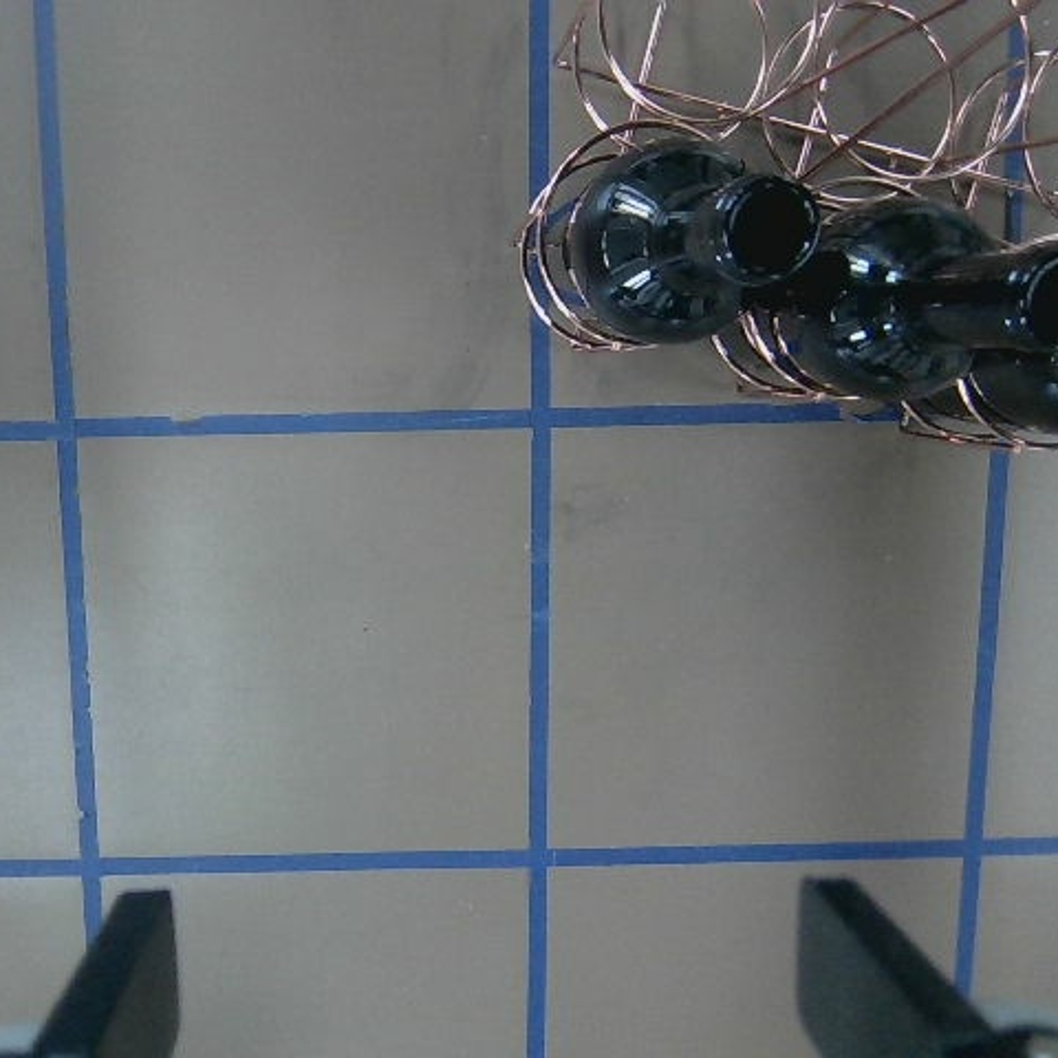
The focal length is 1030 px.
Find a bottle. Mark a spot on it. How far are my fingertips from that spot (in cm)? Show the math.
Where the fingertips would meet: pixel (478, 898), depth ≈ 16.0 cm
Bottle: pixel (675, 230), depth ≈ 32.2 cm
Forward = object depth − fingertip depth = 32.2 − 16.0 = 16.2 cm
Right of the fingertips ≈ 7.4 cm
Down from the fingertips ≈ -15.2 cm
Total distance = √(forward² + right² + down²) = √(16.2² + 7.4² + (-15.2)²) = 23.4 cm
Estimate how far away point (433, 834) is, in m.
0.557
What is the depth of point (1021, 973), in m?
0.568
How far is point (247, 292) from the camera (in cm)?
51.8
